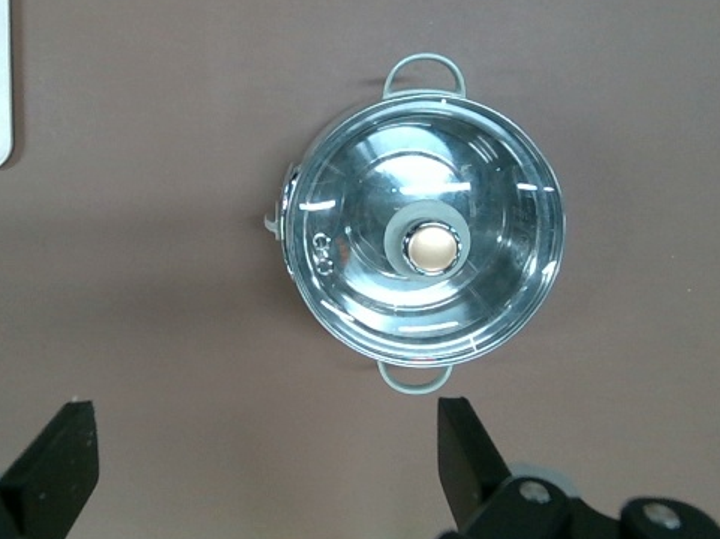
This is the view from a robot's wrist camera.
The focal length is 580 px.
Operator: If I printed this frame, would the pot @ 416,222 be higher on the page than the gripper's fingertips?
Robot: Yes.
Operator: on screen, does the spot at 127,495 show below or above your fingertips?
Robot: In the image, the spot at 127,495 is below the fingertips.
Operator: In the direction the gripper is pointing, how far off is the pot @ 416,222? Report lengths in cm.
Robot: Estimated 30.5 cm.
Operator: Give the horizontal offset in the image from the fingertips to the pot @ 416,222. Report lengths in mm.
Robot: Roughly 103 mm to the right for the pot @ 416,222.
